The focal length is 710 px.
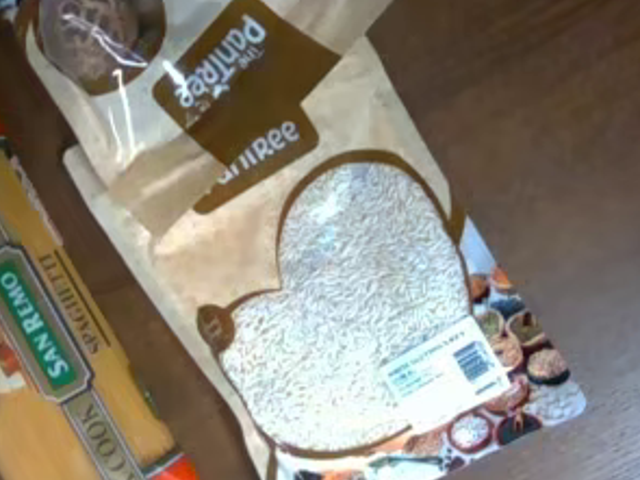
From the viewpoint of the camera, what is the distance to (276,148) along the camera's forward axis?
0.340 m

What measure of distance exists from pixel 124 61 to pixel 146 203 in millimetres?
65

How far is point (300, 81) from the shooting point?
1.107ft

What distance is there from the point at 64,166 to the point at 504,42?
22.8cm

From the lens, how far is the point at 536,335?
336mm

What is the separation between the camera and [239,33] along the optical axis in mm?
333

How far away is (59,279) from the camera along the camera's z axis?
13.39 inches

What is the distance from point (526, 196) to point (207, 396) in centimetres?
18.6

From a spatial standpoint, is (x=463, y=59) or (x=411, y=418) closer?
(x=411, y=418)

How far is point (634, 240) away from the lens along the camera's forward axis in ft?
1.145

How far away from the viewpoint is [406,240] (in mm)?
338

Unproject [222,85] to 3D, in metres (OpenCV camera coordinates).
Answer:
(-0.046, -0.072, 0.331)

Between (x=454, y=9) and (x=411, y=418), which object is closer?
(x=411, y=418)

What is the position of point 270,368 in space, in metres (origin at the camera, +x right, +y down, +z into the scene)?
(-0.024, 0.061, 0.331)

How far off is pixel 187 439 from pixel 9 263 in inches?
4.93

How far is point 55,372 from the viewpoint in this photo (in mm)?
327

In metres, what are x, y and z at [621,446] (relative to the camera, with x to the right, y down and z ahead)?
(0.145, 0.100, 0.346)

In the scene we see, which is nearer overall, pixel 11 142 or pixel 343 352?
pixel 343 352

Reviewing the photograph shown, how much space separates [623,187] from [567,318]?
67 mm

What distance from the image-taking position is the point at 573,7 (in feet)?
1.160

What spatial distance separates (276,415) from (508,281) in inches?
5.11
